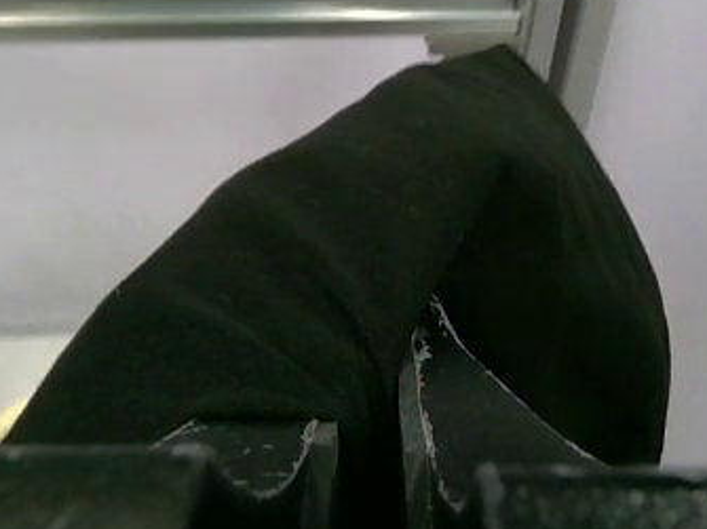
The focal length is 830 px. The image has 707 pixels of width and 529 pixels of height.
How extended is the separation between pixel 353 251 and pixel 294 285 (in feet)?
0.034

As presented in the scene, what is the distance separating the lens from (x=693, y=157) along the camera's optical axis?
0.559m

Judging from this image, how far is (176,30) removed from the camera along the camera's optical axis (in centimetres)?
32.3

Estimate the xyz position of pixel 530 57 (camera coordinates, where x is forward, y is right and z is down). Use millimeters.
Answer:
(344, 76, -89)

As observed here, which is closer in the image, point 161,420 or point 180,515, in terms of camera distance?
point 180,515

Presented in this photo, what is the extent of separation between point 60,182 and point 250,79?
20.0 centimetres

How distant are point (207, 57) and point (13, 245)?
0.889 ft

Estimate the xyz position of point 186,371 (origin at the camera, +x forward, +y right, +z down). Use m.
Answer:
(0.096, -0.019, 0.012)

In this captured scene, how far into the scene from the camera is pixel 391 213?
0.119 metres

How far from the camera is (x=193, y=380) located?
0.313 ft

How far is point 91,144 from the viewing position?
2.417 ft

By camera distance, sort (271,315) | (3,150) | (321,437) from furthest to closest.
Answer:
(3,150), (271,315), (321,437)

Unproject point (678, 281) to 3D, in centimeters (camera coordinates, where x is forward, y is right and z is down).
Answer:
(59.2, 23.6, 1.2)

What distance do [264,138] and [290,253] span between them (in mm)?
660

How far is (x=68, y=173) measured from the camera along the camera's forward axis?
754 millimetres

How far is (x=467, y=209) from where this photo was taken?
0.430 ft

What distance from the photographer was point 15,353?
81.7 cm

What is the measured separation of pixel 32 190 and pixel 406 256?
71.3cm

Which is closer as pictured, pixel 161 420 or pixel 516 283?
pixel 161 420

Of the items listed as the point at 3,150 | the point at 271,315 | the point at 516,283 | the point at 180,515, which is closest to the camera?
the point at 180,515

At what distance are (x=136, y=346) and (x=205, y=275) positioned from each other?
0.042 ft

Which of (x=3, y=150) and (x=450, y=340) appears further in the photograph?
(x=3, y=150)

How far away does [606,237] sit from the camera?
0.158 metres
